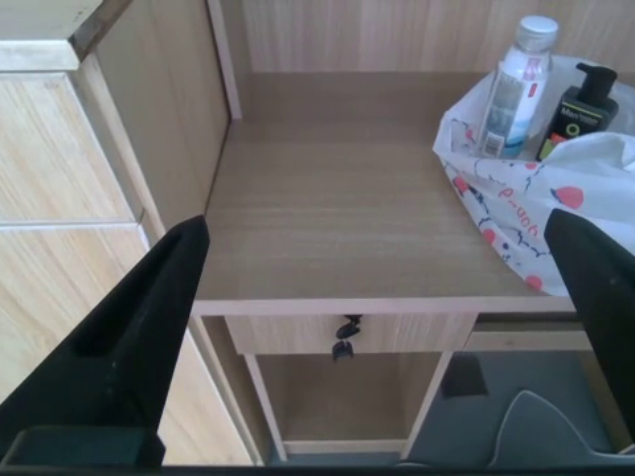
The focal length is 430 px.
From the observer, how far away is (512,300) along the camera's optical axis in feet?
1.399

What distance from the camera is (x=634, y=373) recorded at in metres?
0.088

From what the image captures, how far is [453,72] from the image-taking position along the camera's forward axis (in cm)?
70.2

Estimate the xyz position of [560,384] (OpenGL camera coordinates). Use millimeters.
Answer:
(602, -363, -1047)

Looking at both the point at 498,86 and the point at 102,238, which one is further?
the point at 498,86

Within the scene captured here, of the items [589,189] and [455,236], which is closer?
[589,189]

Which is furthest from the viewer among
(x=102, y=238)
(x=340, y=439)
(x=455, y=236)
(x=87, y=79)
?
(x=340, y=439)

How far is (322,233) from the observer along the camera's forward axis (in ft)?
1.597

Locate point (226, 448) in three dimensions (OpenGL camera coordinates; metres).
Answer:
(-0.160, -0.373, -0.765)

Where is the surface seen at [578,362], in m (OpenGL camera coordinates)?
(0.671, -0.322, -1.084)

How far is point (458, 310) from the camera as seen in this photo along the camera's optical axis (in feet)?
1.426

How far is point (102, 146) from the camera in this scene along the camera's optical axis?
0.305 metres

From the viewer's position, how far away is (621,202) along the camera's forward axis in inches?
15.08

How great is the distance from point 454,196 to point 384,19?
0.307 meters

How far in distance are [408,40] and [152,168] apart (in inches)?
18.75

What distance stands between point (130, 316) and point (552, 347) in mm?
557

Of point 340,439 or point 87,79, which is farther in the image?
point 340,439

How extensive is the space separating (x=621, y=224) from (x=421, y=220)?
0.194 metres

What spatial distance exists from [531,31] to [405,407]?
28.23 inches

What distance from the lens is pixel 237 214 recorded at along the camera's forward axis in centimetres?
50.8

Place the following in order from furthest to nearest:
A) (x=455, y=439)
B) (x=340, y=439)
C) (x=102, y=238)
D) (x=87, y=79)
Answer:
(x=455, y=439) → (x=340, y=439) → (x=102, y=238) → (x=87, y=79)

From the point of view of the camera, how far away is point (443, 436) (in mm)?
978

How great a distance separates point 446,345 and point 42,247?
43.7 cm
